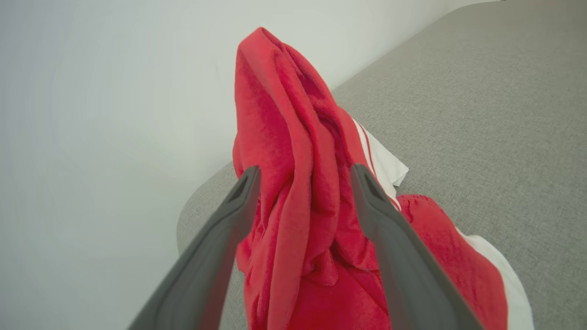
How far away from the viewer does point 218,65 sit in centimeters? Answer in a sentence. Seen from the camera, point 218,65 lies at a depth of 38.5 centimetres.
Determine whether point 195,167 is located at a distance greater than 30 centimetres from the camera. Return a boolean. True
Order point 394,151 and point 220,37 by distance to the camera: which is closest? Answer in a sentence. In this photo, of point 394,151 and point 220,37, the one closer to the camera is point 394,151.
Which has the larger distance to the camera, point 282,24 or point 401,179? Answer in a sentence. Looking at point 282,24 and point 401,179, the one further back is point 282,24.
